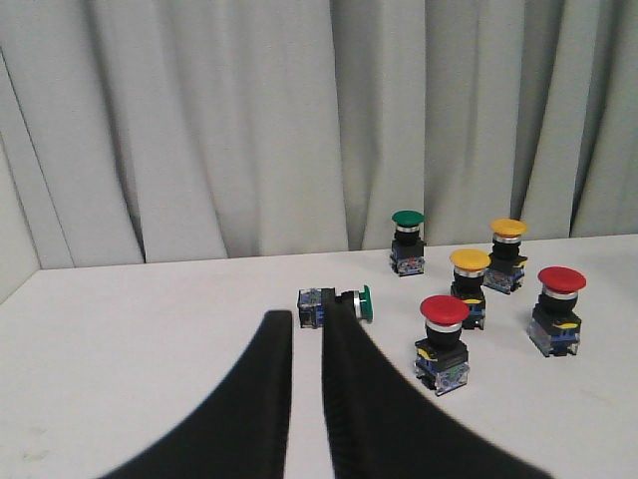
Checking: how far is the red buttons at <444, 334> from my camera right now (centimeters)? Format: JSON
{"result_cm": 39.8}

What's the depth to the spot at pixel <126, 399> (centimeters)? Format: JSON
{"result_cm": 44.1}

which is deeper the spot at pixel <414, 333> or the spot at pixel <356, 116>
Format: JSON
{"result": "spot at pixel <356, 116>"}

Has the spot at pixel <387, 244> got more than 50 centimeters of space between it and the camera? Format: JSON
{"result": true}

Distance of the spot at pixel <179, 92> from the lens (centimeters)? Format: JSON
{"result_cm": 58.6}

